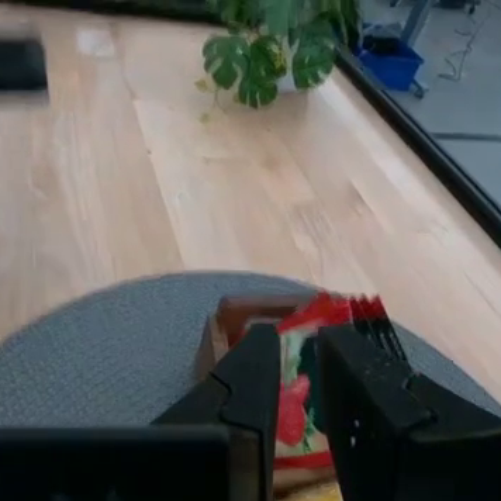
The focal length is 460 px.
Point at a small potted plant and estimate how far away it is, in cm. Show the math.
Position in the image: (268, 58)
Endpoints: (203, 54), (334, 54)
Size in pixels = 334 - 203 = 131 px
Physical size ~ 13.5 cm
Distance = focal length * physical size / size in pixels = 460 * 13.5 / 131 = 47.4 cm
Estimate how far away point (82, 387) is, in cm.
24.1
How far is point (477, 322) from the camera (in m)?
0.35
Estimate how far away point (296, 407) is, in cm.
19.2
